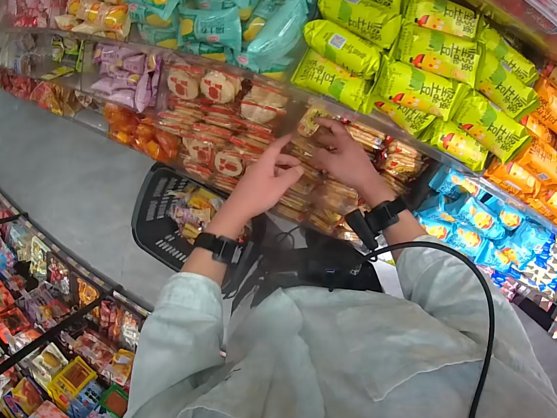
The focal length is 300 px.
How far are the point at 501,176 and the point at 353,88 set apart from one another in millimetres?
241

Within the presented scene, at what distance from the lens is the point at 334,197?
0.80m

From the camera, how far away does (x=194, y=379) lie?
0.34 metres

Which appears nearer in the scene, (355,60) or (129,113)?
(355,60)

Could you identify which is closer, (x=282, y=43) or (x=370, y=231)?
(x=282, y=43)

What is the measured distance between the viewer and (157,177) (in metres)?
1.11

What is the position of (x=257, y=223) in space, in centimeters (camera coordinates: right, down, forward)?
(-7.5, 5.1, 105.7)

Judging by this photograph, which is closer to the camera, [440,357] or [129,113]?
[440,357]

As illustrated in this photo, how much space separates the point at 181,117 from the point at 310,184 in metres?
0.32

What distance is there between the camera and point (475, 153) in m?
0.33

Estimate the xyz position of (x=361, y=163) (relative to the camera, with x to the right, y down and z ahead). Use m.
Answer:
(0.130, -0.073, 0.451)

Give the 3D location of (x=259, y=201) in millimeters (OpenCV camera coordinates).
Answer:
(-28, -11, 431)

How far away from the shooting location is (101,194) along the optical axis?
1665 mm

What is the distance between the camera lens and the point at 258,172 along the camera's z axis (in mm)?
441

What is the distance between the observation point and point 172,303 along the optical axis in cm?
35.3

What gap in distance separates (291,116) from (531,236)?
21.08 inches

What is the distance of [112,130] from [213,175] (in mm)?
408

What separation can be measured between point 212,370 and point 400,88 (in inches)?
17.58

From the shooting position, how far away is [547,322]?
1.770ft

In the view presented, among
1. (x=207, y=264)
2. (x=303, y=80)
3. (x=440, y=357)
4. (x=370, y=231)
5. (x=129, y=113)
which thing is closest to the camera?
(x=440, y=357)

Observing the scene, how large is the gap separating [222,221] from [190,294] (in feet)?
0.37

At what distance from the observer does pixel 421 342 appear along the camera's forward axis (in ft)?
0.80

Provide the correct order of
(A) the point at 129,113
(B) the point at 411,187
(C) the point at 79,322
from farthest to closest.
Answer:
(C) the point at 79,322, (A) the point at 129,113, (B) the point at 411,187
